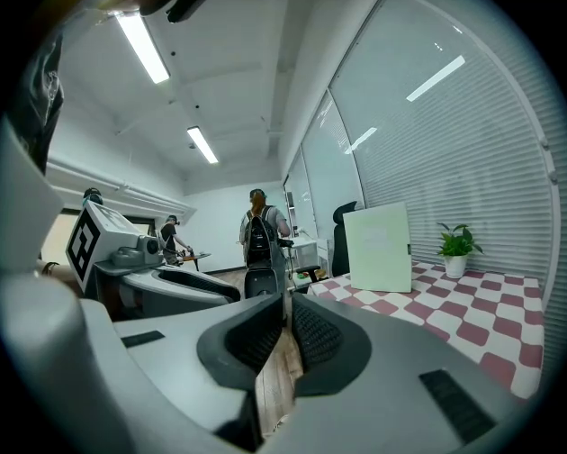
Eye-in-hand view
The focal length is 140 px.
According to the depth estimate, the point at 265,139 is 3.3 m from the camera.
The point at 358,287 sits 0.5 m from the camera.
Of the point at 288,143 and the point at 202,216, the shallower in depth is the point at 288,143.
